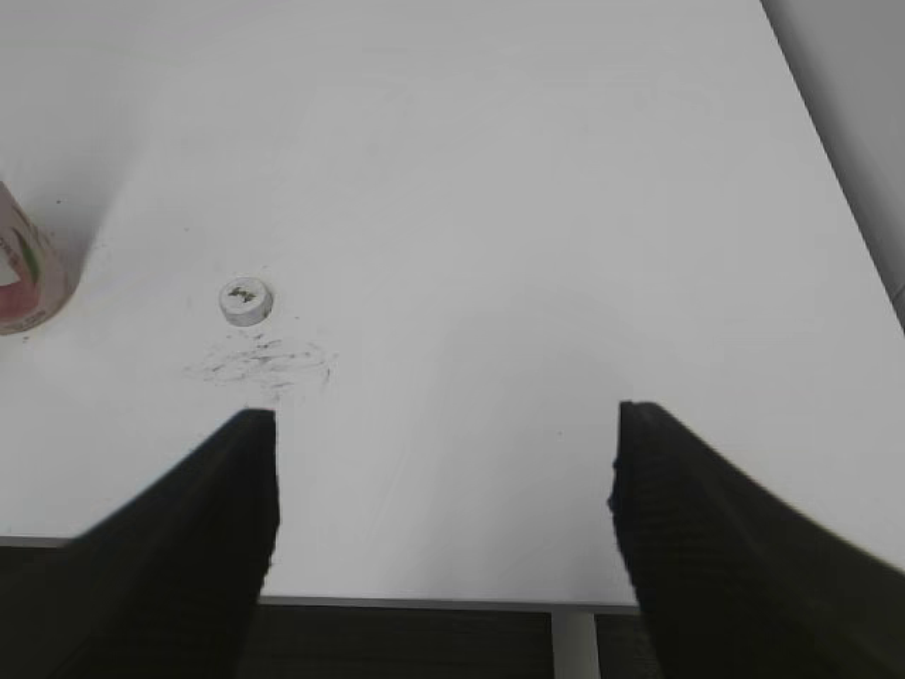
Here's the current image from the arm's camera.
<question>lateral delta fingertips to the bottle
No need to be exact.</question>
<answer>left 24 cm</answer>
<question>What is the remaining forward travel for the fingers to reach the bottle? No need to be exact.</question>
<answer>around 29 cm</answer>
